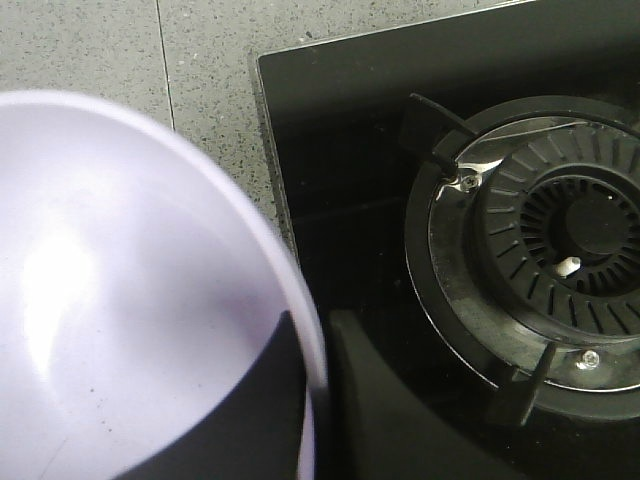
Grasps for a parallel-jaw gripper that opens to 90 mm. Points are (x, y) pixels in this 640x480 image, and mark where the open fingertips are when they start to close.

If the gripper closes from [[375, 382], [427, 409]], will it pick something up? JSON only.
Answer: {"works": false, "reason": "misses"}

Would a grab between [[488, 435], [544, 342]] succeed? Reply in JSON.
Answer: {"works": true}

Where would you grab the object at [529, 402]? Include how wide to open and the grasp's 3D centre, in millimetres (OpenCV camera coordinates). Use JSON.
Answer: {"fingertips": [[485, 369], [544, 403]], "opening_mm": 29, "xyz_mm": [90, 77, 238]}

